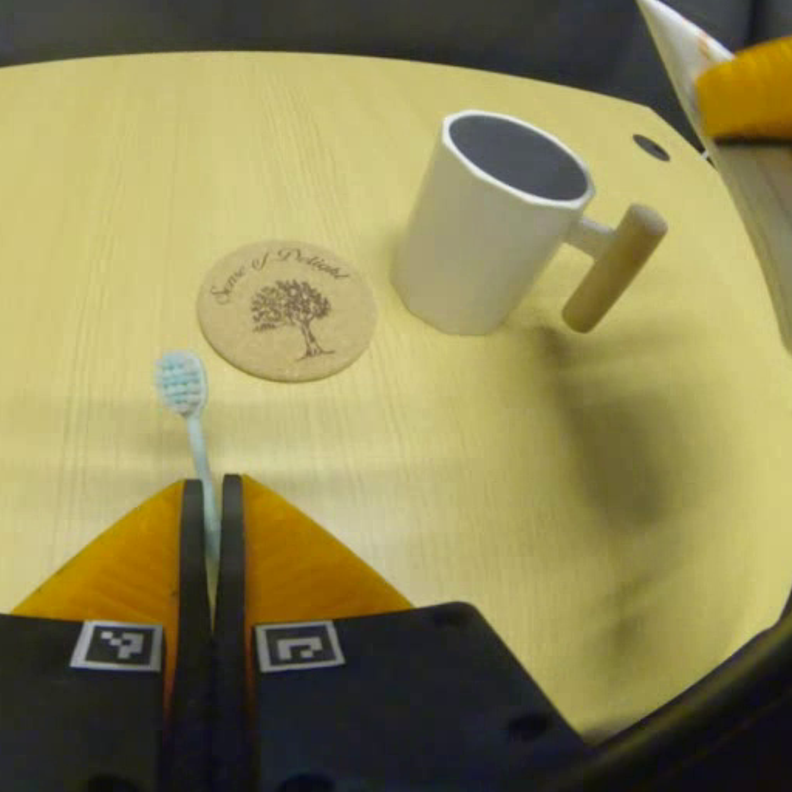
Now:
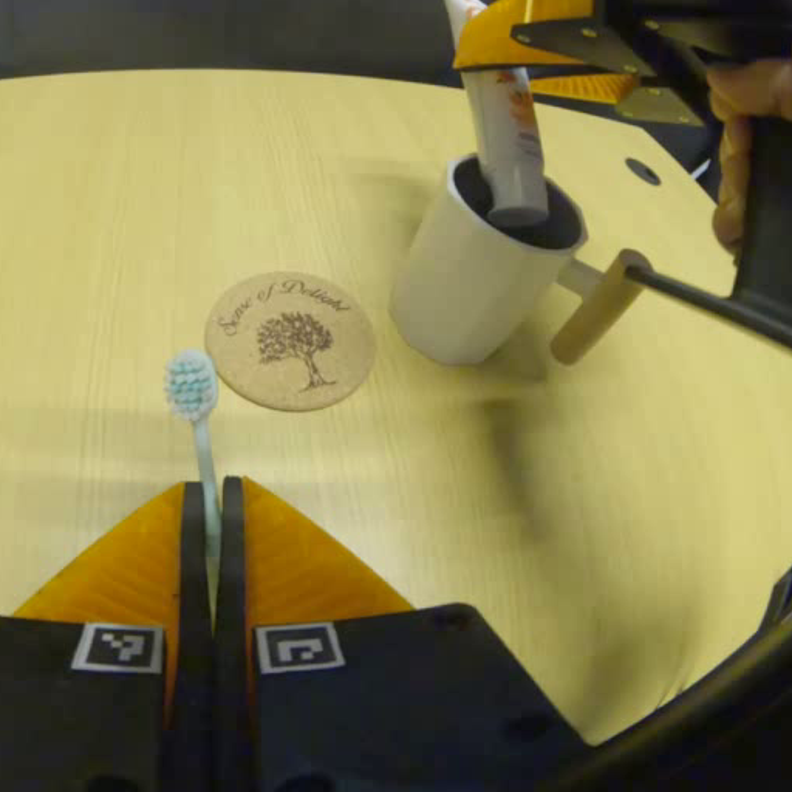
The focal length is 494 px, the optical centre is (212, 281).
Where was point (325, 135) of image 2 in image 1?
[322, 111]
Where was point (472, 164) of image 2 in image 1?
[470, 120]
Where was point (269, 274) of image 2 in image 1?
[264, 242]
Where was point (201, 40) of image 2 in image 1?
[198, 25]
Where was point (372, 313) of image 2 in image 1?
[371, 280]
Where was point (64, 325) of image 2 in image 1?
[53, 299]
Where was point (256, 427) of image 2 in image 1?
[250, 401]
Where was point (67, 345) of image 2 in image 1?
[56, 319]
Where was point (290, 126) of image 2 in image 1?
[286, 102]
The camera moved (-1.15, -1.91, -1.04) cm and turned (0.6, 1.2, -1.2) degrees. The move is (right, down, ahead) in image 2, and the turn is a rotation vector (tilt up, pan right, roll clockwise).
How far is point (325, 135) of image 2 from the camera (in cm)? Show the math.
Match in image 1: (322, 111)
Lens distortion: too large to triangulate
Depth ~ 50.0 cm
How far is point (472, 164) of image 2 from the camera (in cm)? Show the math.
Match in image 1: (470, 120)
Lens distortion: too large to triangulate
Depth ~ 26.7 cm
